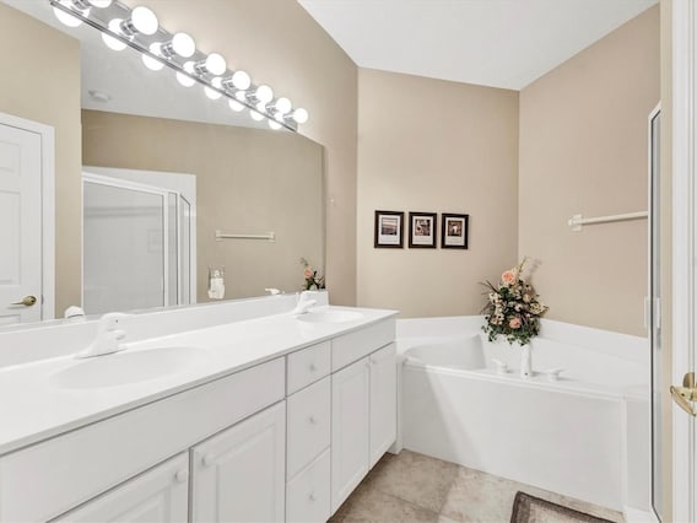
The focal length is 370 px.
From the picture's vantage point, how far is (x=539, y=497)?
1866 millimetres

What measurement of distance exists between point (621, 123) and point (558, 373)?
1639 millimetres

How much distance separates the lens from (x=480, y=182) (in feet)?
10.4

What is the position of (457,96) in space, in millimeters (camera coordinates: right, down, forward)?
(893, -1359, 3100)

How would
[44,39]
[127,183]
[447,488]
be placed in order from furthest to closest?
[447,488]
[127,183]
[44,39]

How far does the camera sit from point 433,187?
306 cm

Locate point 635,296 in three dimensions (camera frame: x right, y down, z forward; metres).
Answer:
(1.73, 0.21, 2.29)

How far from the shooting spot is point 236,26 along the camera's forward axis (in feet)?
6.07

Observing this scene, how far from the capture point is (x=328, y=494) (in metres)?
1.51

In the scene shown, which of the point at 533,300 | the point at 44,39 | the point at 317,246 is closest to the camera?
the point at 44,39

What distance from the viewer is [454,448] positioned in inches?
85.1

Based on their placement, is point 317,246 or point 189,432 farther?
point 317,246

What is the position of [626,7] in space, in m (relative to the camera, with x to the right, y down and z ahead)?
(1.63, -1.49, 2.22)

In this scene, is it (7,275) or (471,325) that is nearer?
(7,275)

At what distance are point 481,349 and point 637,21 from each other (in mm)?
2369

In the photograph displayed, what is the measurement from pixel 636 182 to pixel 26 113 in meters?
2.92

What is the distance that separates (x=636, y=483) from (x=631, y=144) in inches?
73.7

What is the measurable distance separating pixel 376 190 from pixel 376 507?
6.80 ft

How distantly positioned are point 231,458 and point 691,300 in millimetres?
1201

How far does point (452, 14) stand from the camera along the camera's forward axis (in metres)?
2.27

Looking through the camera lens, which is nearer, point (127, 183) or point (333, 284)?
point (127, 183)

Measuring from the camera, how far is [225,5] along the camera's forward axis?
5.84ft

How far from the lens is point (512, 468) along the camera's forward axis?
2.02 meters
